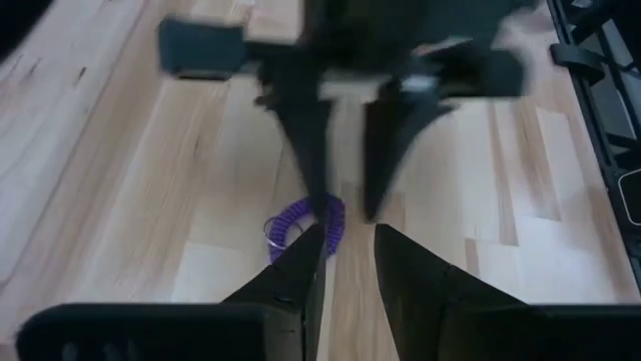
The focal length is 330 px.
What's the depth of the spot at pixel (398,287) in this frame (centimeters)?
8.3

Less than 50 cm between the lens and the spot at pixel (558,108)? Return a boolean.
true

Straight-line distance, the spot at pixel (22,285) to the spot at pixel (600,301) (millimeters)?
352

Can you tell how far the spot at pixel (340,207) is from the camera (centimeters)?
21.1

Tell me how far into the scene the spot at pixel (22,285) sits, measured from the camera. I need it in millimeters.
158

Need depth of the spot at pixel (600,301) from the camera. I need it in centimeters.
22.6

